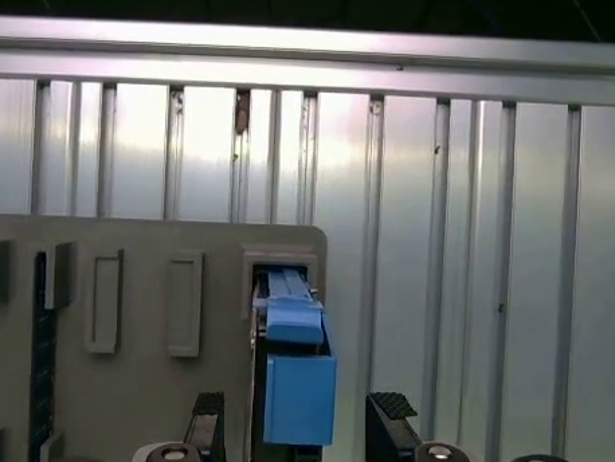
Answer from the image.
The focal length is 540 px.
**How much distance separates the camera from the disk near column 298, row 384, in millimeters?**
160

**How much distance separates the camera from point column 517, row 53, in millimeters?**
324

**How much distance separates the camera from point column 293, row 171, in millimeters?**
319

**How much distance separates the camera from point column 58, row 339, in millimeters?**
301

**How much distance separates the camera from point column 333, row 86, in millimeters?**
318

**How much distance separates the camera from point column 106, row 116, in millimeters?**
310

